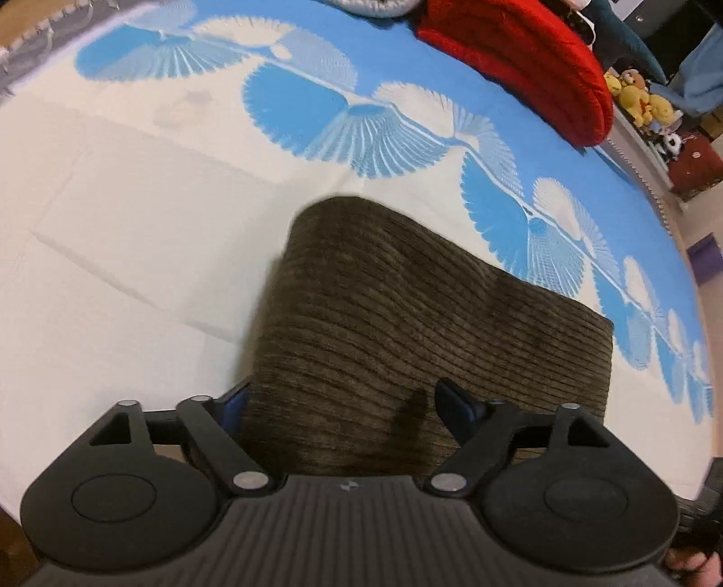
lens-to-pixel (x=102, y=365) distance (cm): 18.5
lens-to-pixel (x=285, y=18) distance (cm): 44.3
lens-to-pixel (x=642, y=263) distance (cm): 65.2
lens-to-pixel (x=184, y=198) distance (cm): 25.4
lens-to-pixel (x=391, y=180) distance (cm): 35.5
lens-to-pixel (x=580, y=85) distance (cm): 54.1
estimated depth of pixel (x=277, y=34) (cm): 40.8
